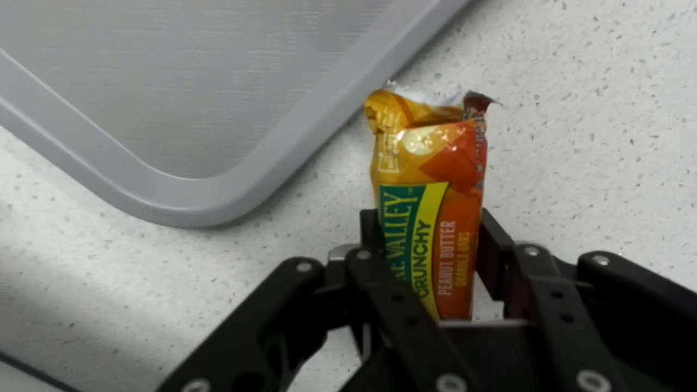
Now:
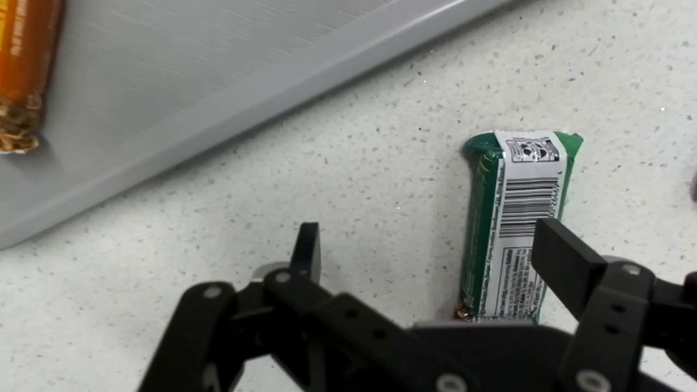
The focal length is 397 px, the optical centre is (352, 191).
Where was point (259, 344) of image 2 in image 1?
on the gripper
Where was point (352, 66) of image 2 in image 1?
out of view
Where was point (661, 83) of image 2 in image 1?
out of view
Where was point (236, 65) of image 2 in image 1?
out of view
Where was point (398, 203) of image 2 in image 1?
[656, 31]
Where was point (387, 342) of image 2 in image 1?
on the gripper
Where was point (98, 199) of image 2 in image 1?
[341, 121]
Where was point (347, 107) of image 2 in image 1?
out of view
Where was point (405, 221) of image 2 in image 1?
[667, 52]
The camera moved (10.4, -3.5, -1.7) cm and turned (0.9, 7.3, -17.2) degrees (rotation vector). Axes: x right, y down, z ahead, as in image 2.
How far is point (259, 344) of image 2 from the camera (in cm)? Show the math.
In image 1: it moves with the camera, so can't triangulate
Depth by eye ≈ 11.1 cm
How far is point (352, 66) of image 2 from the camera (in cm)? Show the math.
In image 1: out of view, so can't triangulate
Depth by eye ≈ 16.9 cm
